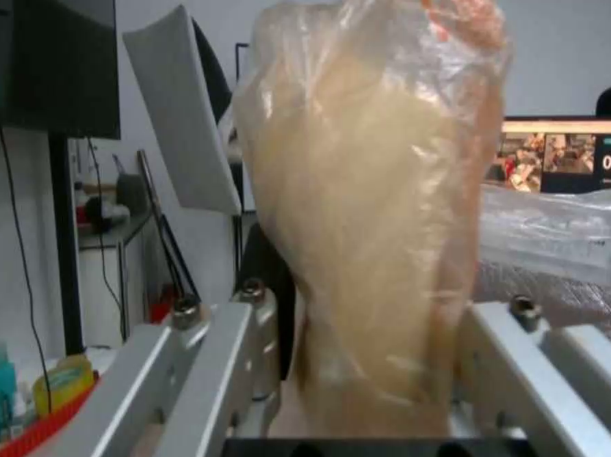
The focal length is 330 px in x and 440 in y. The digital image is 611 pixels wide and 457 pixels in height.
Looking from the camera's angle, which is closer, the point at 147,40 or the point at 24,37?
the point at 24,37

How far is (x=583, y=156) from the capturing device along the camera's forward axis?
39.64 inches

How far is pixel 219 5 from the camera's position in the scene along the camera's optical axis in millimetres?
2665

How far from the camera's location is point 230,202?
1.582m

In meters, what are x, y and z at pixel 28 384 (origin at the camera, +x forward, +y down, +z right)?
(0.957, 0.336, -0.791)

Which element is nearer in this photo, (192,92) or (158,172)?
(192,92)

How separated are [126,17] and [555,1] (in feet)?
12.800

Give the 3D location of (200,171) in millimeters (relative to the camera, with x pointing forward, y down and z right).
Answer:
(1623, -207, -513)

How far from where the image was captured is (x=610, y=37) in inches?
122.73

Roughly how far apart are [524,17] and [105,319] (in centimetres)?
392.4

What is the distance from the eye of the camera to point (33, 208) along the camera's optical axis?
1.071 m

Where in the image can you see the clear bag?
(371, 201)

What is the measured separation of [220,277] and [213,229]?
0.351 m

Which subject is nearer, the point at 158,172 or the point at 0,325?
the point at 0,325

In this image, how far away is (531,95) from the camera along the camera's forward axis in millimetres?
3235

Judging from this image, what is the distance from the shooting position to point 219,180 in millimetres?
1557

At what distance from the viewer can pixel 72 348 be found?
4.109ft

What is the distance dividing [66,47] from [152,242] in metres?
1.969
